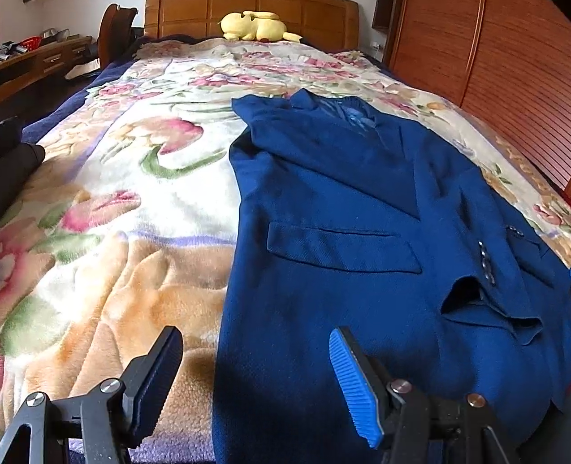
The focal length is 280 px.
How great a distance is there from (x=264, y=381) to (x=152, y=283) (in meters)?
0.085

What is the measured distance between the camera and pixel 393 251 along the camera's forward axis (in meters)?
0.212

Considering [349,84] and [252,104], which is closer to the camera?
[252,104]

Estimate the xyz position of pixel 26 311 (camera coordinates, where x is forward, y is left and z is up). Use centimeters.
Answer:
(11.7, 17.2, -4.8)

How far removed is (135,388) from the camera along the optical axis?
0.060 m

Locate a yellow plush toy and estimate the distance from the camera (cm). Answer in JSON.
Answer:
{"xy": [256, 25], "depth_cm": 124.6}

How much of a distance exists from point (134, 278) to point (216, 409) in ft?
0.311

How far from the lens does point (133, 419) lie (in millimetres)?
51

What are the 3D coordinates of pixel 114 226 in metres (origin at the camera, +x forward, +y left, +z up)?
(0.197, 0.140, 0.008)

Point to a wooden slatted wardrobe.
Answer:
[509,60]

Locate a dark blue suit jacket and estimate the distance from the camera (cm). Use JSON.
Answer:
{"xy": [352, 239], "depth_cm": 21.6}

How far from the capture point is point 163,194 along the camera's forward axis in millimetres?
256

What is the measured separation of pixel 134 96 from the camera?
0.546m

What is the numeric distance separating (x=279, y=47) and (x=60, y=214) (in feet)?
4.879

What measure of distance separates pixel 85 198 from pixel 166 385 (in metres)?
0.249

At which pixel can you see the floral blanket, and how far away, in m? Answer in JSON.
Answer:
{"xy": [118, 213], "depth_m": 0.213}

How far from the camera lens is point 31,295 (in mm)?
129

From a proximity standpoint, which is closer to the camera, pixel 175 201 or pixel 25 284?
pixel 25 284

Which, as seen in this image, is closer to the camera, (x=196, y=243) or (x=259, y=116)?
(x=196, y=243)

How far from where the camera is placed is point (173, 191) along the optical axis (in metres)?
0.261

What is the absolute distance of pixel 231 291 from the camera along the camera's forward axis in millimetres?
141
